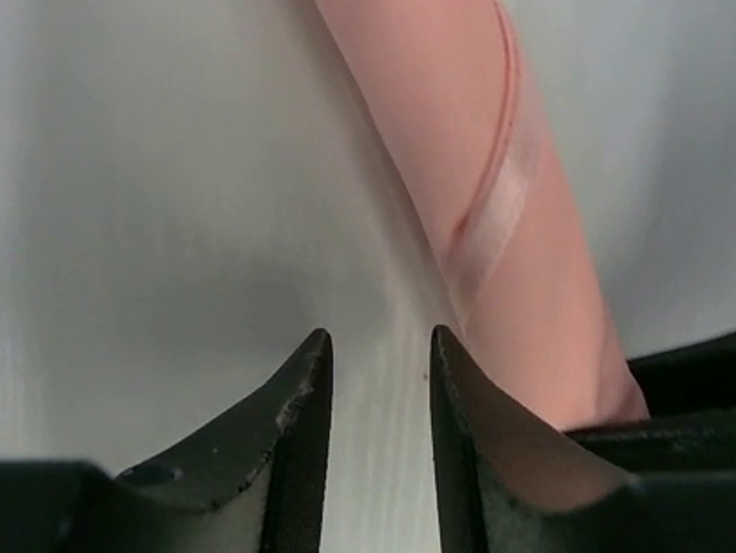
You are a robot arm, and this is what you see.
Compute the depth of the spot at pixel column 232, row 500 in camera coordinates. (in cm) I'd estimate 6.3 cm.
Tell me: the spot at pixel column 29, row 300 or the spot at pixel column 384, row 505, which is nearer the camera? Going with the spot at pixel column 29, row 300.
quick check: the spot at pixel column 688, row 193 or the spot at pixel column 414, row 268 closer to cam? It's the spot at pixel column 414, row 268.
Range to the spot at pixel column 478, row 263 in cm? Estimated at 15.2 cm.
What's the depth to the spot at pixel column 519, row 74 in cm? The spot at pixel column 519, row 74 sits about 14.8 cm away.
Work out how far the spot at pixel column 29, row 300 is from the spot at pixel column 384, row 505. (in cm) About 9.4 cm.
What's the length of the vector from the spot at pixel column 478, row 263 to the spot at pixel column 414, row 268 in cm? approx 1.8 cm
